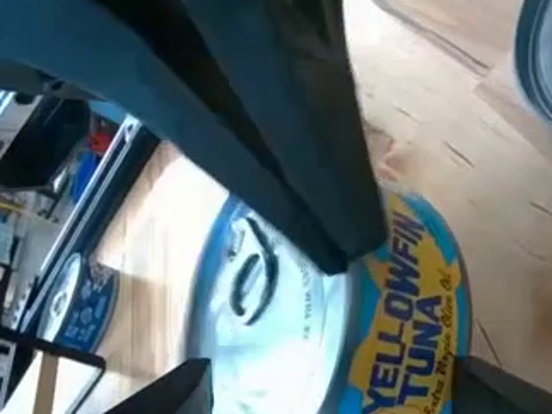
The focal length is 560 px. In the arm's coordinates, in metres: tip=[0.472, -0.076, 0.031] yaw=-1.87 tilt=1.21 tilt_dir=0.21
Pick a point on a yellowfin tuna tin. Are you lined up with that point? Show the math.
Yellowfin tuna tin: at (325, 361)
Where the gripper would land if it went straight down: (338, 385)
Offset right in the image ≈ 0.010 m, ignoring height (the point only appears left of the landing spot because of the viewpoint)
Offset up in the image ≈ -0.003 m
Image right, in the arm's axes = (cos(yaw), sin(yaw)) = (cos(-1.87), sin(-1.87)) = (-0.295, -0.956)
Image up, in the arm's axes = (-sin(yaw), cos(yaw)) = (0.956, -0.295)
Move = offset right × image right + offset up × image up = 0.010 × (-0.295, -0.956) + (-0.003) × (0.956, -0.295) = (-0.006, -0.009) m
Target = tip + move = (0.472, -0.076) + (-0.006, -0.009) = (0.466, -0.085) m
Distance to move = √((-0.006)² + (-0.009)²) = 0.011 m
Lined up (within 0.02 m)? 0.011 < 0.02, so yes
